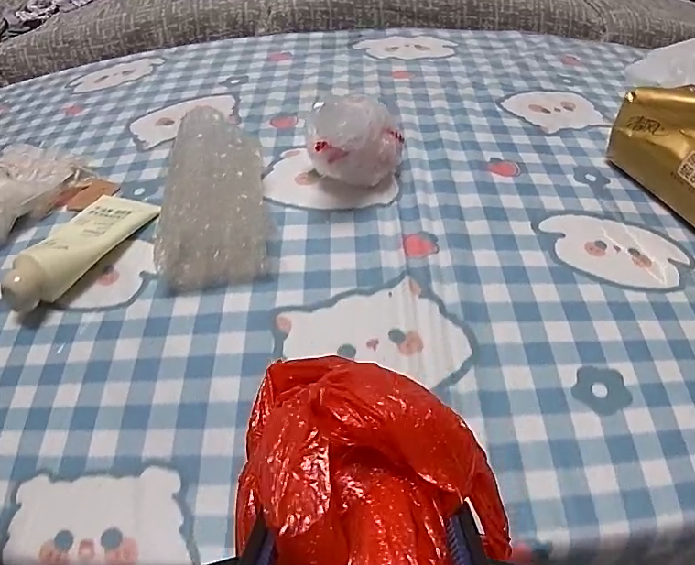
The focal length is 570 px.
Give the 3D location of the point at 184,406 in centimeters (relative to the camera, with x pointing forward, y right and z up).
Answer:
(26.2, -8.0, -5.8)

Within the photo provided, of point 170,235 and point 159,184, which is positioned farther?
point 159,184

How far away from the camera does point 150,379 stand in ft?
0.902

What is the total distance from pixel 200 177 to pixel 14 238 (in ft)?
0.563

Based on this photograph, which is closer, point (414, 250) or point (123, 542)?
point (123, 542)

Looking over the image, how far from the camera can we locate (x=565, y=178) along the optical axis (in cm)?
39.5

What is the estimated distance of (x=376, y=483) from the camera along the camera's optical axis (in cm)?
10.5

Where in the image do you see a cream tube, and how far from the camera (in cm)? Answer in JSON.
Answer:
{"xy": [81, 247], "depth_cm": 32.3}

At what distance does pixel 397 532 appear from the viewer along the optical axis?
0.098m

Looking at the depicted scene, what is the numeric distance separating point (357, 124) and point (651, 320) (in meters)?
0.208

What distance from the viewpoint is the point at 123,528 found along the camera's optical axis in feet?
0.707

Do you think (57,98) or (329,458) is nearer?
(329,458)

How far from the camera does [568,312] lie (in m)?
0.298

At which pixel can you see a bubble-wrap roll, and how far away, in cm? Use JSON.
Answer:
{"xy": [209, 211], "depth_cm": 31.2}

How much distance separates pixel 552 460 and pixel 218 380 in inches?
6.49

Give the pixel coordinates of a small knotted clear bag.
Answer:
(356, 138)

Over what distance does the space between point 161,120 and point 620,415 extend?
0.441 m

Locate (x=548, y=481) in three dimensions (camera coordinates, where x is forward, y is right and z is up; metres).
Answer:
(0.225, 0.088, -0.085)

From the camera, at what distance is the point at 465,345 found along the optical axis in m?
0.283

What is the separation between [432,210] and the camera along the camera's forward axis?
36.6 cm

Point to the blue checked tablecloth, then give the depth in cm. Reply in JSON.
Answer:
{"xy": [448, 373], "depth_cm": 27.0}

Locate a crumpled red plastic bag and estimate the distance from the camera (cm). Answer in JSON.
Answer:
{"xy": [364, 528], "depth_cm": 9.9}
